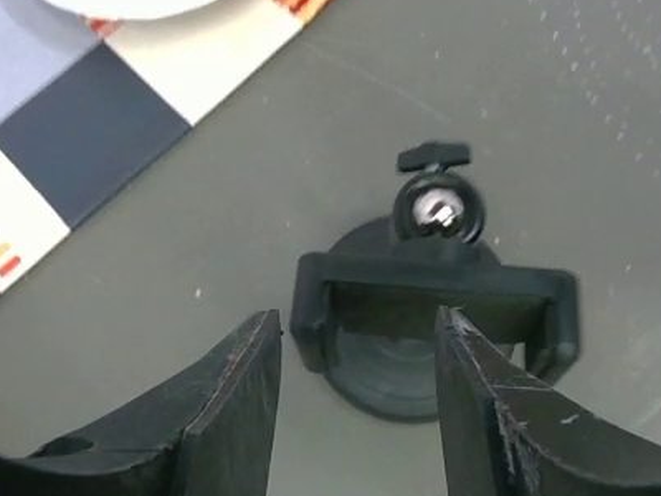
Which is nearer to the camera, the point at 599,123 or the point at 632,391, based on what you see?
the point at 632,391

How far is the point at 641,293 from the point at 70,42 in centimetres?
37.4

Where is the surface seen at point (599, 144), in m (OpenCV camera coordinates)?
(0.156, -0.060, 0.370)

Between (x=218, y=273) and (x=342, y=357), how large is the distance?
8.5cm

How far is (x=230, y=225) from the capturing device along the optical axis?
1.217 feet

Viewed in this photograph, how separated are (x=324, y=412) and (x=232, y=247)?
0.105m

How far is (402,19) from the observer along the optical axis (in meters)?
0.400

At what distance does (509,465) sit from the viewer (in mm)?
77

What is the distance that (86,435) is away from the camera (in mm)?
81

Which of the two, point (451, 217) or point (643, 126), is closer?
point (451, 217)

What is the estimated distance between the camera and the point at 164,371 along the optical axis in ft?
1.152

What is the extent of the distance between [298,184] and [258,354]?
10.39 inches

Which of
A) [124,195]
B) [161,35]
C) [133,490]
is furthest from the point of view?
[161,35]

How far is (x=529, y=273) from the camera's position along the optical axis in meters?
0.163

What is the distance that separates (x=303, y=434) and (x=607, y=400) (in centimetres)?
16.0

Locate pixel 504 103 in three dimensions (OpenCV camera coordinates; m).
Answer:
(0.104, -0.086, 0.381)

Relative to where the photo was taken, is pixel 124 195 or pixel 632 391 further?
pixel 124 195

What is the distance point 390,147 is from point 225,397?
299mm

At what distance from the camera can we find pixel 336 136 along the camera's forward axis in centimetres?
38.2

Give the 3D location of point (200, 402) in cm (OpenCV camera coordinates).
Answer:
(-1.8, 2.2, 9.2)

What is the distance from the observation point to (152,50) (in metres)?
0.403

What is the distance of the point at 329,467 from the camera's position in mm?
333

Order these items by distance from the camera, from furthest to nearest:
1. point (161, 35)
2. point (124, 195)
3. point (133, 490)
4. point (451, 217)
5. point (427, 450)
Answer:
point (161, 35)
point (124, 195)
point (427, 450)
point (451, 217)
point (133, 490)
